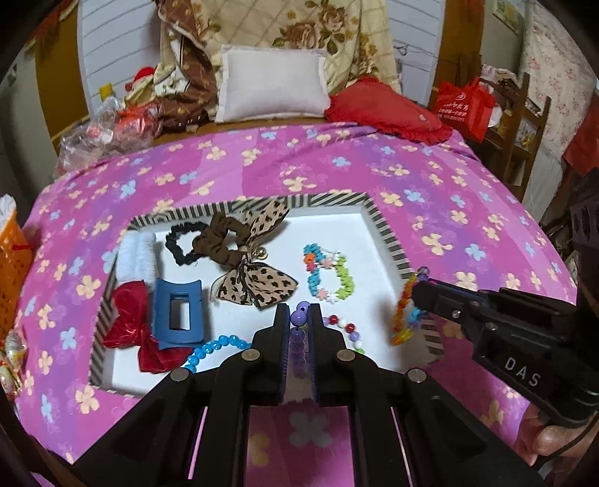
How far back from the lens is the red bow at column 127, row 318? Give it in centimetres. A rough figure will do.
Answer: I'd estimate 18 centimetres.
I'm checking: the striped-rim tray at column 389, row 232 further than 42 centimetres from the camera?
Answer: No
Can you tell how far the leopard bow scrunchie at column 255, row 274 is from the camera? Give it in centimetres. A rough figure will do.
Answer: Roughly 23 centimetres from the viewpoint.
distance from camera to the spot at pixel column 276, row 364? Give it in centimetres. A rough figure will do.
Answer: Looks like 8 centimetres.
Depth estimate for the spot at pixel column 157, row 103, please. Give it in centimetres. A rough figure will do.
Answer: Its depth is about 58 centimetres.
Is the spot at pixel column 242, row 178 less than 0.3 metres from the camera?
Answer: No
